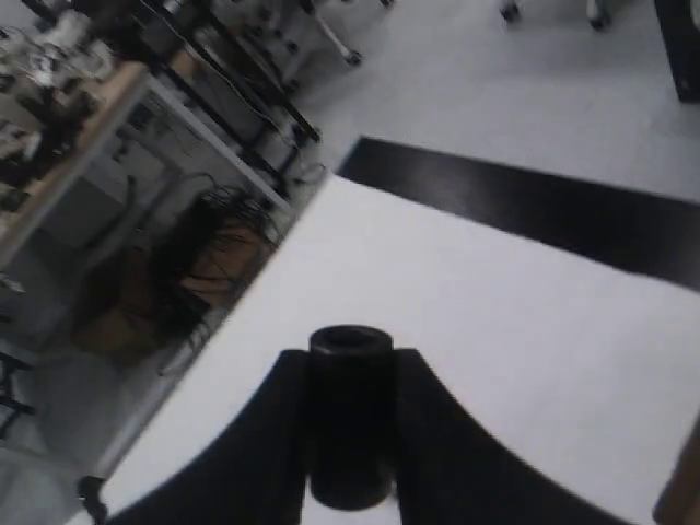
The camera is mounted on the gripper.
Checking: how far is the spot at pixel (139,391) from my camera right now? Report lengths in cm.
It's 201.9cm away.

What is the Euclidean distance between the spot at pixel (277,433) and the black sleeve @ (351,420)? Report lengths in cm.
Looks like 2.4cm.

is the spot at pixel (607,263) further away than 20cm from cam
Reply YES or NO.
YES

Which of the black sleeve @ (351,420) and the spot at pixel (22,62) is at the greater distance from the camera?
My answer is the spot at pixel (22,62).

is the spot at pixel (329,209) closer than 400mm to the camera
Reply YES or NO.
NO

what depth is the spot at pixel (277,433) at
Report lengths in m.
Roughly 0.082m.

